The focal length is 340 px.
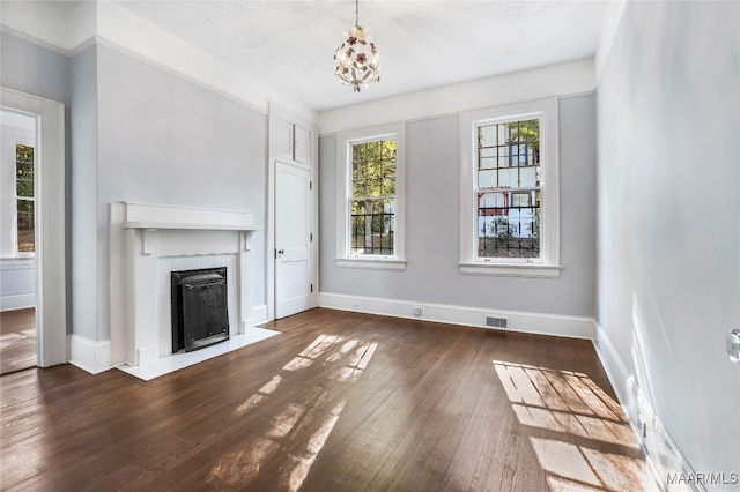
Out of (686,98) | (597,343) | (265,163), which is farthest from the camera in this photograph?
(265,163)

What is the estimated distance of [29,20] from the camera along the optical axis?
9.46 feet

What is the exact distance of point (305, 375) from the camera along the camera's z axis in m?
2.86

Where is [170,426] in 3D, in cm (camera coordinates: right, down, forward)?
(-121, 110, 209)

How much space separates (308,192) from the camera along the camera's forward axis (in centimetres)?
531

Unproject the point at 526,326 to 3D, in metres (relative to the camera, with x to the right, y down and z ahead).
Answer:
(1.88, 0.97, 4.14)

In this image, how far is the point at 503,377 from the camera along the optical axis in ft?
9.36

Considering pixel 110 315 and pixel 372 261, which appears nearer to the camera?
pixel 110 315

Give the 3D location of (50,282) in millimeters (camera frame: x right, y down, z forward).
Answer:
(-2808, 320, 3020)

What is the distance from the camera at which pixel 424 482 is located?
1.62 metres

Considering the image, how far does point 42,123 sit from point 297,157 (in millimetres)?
2766

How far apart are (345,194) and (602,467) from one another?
14.3 feet

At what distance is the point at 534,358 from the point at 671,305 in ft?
6.26

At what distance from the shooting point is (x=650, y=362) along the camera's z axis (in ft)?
6.01

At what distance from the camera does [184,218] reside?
3543mm

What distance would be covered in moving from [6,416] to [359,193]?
4238 mm

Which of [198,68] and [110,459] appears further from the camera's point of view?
[198,68]

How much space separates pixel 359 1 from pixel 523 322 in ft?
12.4

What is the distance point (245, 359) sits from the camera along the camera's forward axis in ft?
10.6

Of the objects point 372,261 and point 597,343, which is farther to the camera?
point 372,261

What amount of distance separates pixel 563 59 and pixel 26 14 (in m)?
5.16

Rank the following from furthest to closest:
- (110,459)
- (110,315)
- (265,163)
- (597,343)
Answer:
(265,163)
(597,343)
(110,315)
(110,459)

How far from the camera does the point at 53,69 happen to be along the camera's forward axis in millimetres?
3064
